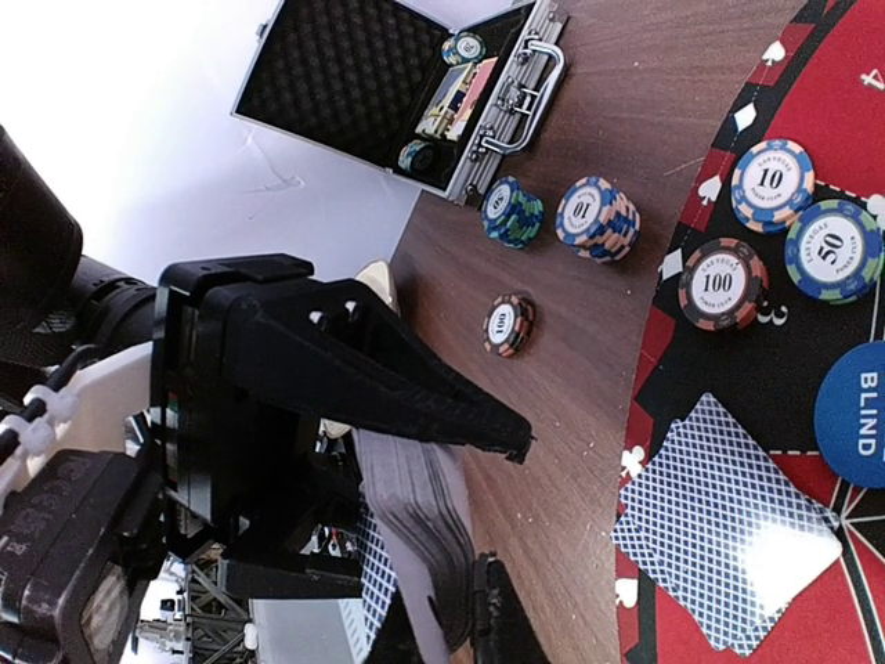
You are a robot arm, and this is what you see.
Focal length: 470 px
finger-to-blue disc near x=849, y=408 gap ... 13.7 centimeters
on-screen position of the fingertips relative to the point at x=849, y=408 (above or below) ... below
